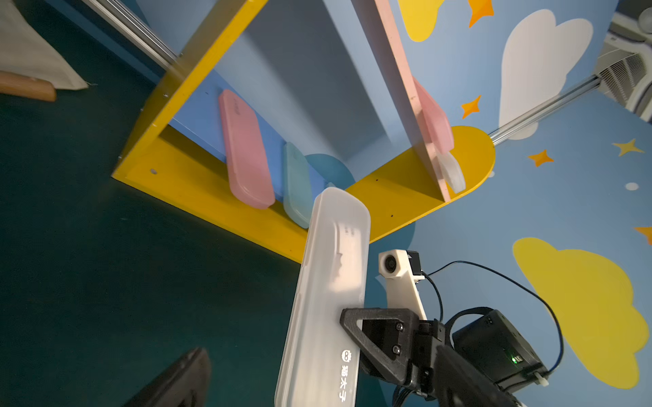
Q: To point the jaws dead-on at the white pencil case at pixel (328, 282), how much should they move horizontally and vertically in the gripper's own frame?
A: Shift 6 millimeters right and 65 millimeters down.
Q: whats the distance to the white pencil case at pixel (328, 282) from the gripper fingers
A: I'd put it at 132 millimeters.
